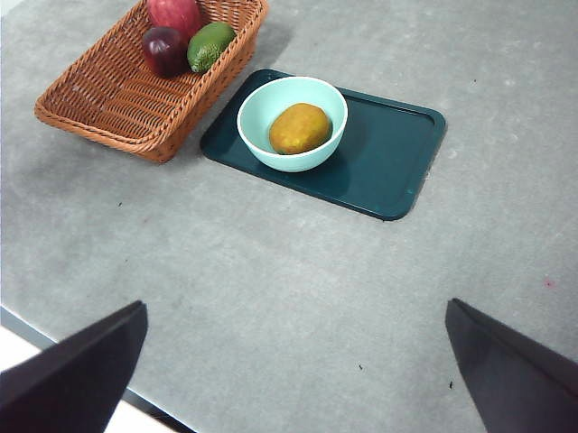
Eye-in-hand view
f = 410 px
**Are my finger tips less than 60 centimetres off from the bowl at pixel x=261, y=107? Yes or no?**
Yes.

